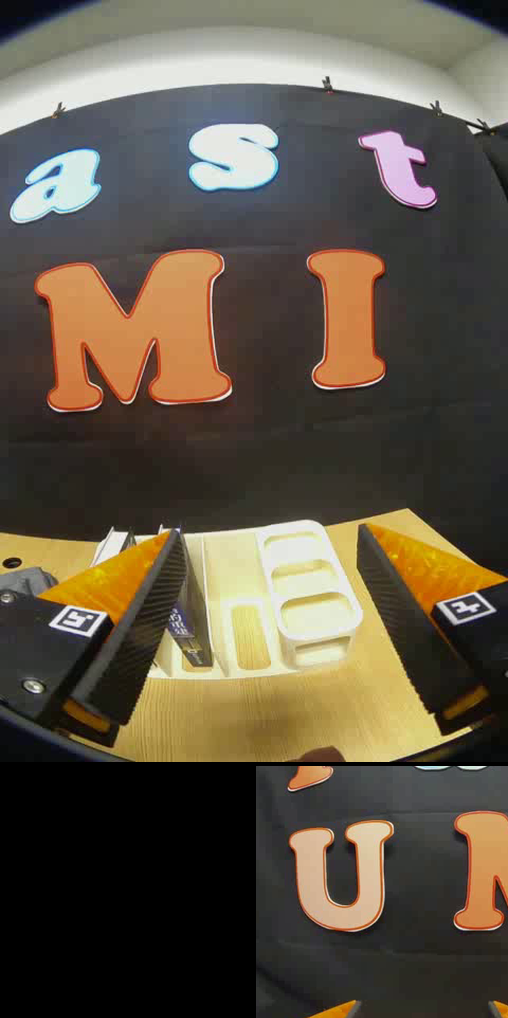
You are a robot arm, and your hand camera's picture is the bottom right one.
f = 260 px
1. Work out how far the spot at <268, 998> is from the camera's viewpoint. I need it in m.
approx. 0.823m
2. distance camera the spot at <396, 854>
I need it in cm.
approx. 64.5cm
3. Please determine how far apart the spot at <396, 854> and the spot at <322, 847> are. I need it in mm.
approx. 219mm
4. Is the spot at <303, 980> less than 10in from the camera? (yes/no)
no
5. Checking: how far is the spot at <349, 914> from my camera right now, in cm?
approx. 69.1cm
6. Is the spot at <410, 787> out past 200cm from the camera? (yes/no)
no
